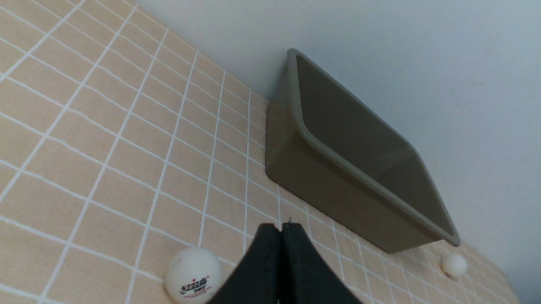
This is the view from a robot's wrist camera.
range to the point at (7, 216) (centimetres) = 23.4
lens-to-point at (32, 71) distance (centimetres) = 31.9
sensor-to-point at (263, 110) distance (centimetres) = 57.1
depth at the point at (7, 262) (centimetres) = 21.8
range delta the point at (464, 108) minus the point at (23, 153) (centimetres) = 36.2
camera range to the point at (306, 178) (centimetres) = 44.9
distance between the point at (23, 153) and the point at (263, 110) (centimetres) = 35.0
